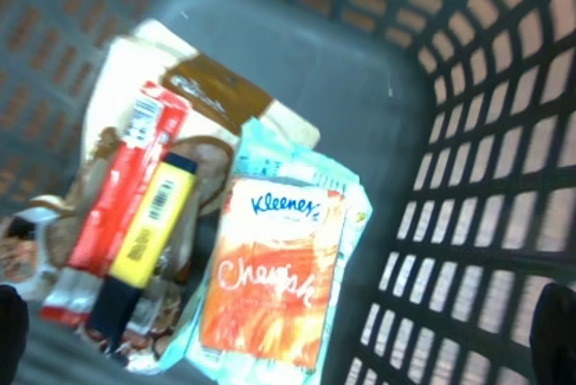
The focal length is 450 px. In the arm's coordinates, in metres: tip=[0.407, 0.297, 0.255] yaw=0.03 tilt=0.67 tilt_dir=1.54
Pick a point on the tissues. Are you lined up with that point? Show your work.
Tissues: pixel (274, 268)
Spot straight below the gripper: (252, 279)
Error right in the image: about 0.009 m
Error up in the image: about 0.005 m
Image right, in the arm's axes = (cos(yaw), sin(yaw)) = (cos(0.03), sin(0.03)) = (1.000, 0.030)
Image up, in the arm's axes = (-sin(yaw), cos(yaw)) = (-0.030, 1.000)
Move = error right * image right + error up * image up = 0.009 * (1.000, 0.030) + 0.005 * (-0.030, 1.000) = (0.009, 0.005) m
Goal = tip + move = (0.407, 0.297) + (0.009, 0.005) = (0.416, 0.302) m
Distance to move = sqrt(0.009^2 + 0.005^2) = 0.010 m
Lined up (within 0.02 m)? 0.010 < 0.02, so yes
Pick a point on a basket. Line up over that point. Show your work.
Basket: pixel (517, 66)
Spot straight below the gripper: (252, 279)
Error right in the image: about 0.141 m
Error up in the image: about 0.111 m
Image right, in the arm's axes = (cos(yaw), sin(yaw)) = (cos(0.03), sin(0.03)) = (1.000, 0.030)
Image up, in the arm's axes = (-sin(yaw), cos(yaw)) = (-0.030, 1.000)
Move = error right * image right + error up * image up = 0.141 * (1.000, 0.030) + 0.111 * (-0.030, 1.000) = (0.138, 0.115) m
Goal = tip + move = (0.407, 0.297) + (0.138, 0.115) = (0.545, 0.412) m
Distance to move = sqrt(0.138^2 + 0.115^2) = 0.180 m
Lined up already (within 0.02 m)? 0.180 >= 0.02, so no
